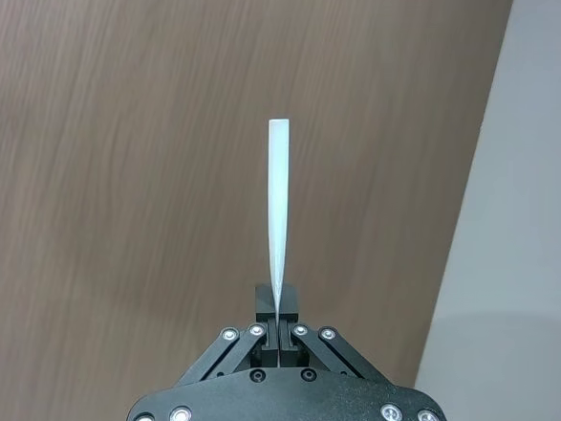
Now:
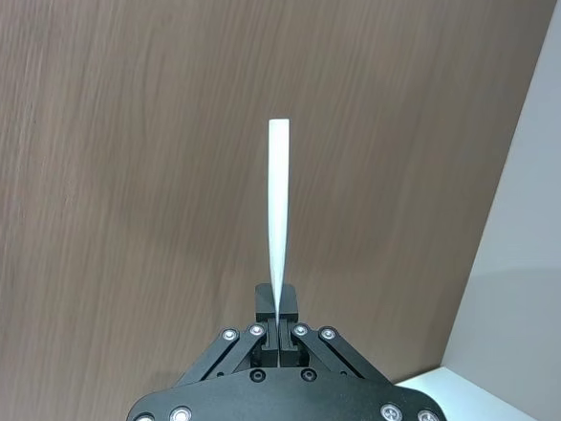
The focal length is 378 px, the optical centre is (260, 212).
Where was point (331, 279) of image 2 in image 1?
hidden
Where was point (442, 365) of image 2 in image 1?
hidden
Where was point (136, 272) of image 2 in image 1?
[99, 333]
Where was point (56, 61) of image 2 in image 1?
[29, 146]
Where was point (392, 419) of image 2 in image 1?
on the gripper
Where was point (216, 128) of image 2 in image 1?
[179, 197]
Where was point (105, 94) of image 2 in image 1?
[74, 172]
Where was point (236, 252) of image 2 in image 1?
[199, 309]
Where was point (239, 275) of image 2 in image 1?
[202, 330]
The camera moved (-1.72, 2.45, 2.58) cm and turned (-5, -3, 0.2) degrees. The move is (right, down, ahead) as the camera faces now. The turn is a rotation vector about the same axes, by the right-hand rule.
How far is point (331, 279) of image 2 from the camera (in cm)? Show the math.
Same point in image 1: hidden, so can't triangulate
Estimated depth: about 44.1 cm
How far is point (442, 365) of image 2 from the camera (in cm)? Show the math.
Same point in image 1: hidden, so can't triangulate
Estimated depth: about 71.5 cm
